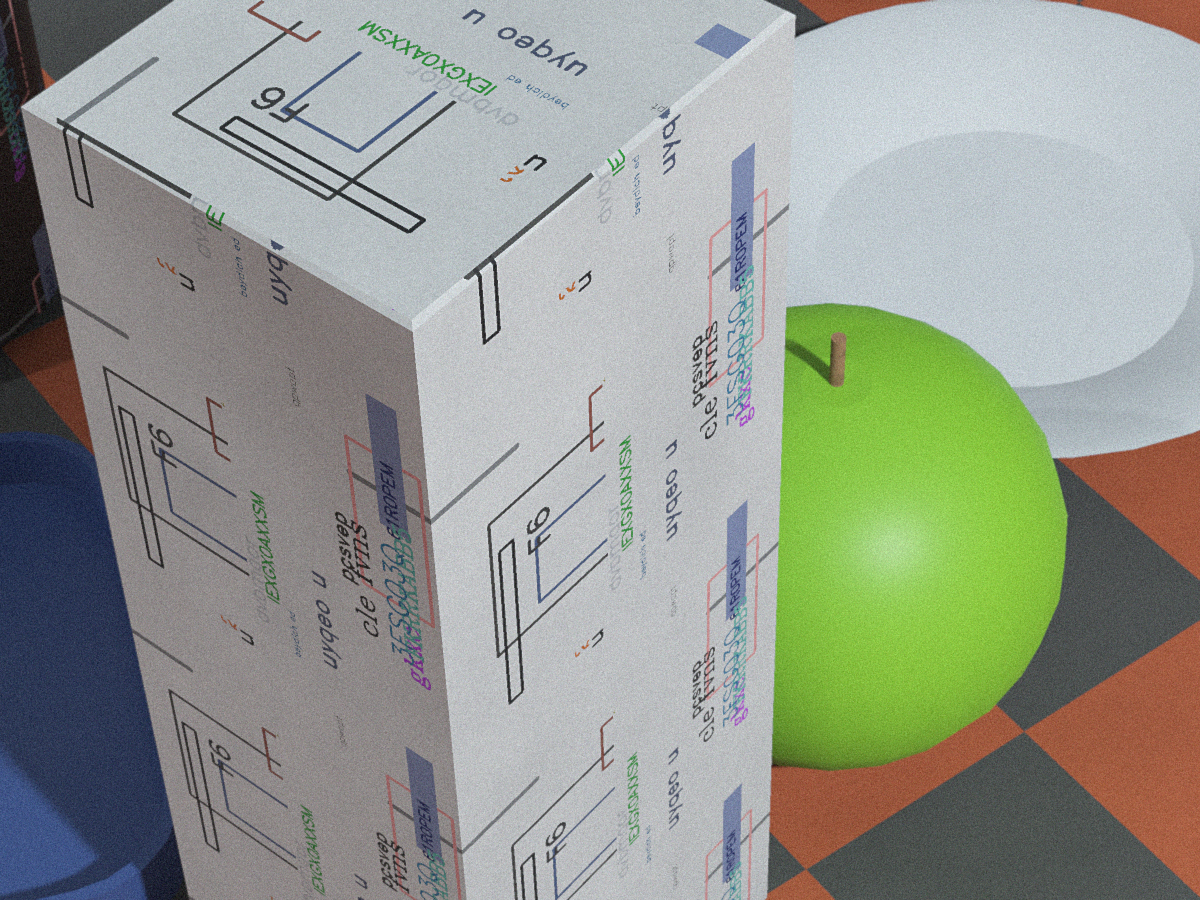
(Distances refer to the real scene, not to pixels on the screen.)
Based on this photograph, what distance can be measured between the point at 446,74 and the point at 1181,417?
0.243 metres

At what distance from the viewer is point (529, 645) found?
1.280 feet

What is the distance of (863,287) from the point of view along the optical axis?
60.6 cm

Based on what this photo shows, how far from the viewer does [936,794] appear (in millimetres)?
521

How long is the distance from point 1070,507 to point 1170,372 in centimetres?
3.5

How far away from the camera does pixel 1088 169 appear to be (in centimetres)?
62.9

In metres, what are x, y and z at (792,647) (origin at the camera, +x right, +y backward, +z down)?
(0.031, -0.478, 0.032)

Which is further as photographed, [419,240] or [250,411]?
[250,411]

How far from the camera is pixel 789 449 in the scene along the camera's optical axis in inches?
18.86

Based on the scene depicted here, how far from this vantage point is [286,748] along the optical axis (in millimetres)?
420

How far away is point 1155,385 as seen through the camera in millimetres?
575

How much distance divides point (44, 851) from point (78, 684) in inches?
1.47

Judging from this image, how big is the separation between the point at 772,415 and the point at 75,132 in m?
0.113

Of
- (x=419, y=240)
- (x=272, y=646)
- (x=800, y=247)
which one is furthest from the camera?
(x=800, y=247)

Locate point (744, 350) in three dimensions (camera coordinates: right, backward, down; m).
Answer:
(0.020, -0.401, -0.014)

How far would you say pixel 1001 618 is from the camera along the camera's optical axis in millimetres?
485

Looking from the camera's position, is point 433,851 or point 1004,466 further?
point 1004,466

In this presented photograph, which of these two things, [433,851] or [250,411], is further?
[433,851]

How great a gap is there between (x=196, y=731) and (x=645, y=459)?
9.0 centimetres

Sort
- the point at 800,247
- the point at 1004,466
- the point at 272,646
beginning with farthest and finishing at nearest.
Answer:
the point at 800,247
the point at 1004,466
the point at 272,646

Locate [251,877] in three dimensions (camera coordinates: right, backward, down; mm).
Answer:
(-54, -457, 66)

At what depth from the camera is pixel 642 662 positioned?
42.1 centimetres

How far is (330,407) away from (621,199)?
43 millimetres
